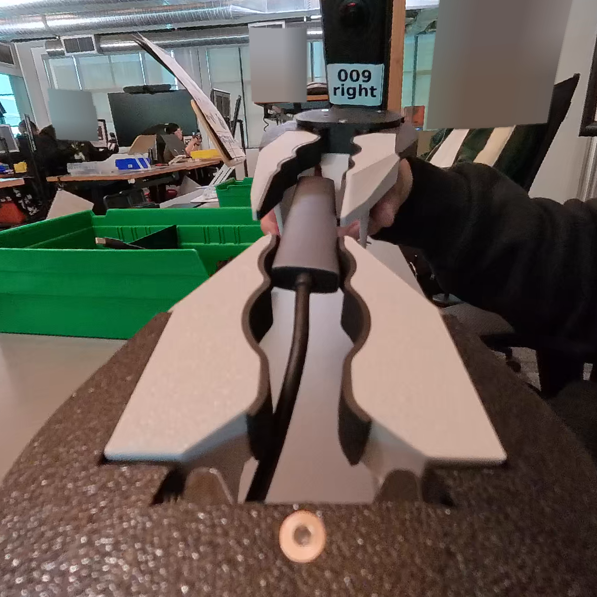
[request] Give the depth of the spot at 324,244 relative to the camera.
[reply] 12.5 cm
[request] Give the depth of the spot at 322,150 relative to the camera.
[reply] 24.8 cm
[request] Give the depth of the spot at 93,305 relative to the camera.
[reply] 38.2 cm
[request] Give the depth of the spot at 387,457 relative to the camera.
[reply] 7.0 cm
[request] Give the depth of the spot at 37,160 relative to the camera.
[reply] 330.9 cm
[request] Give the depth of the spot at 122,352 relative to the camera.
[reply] 8.5 cm
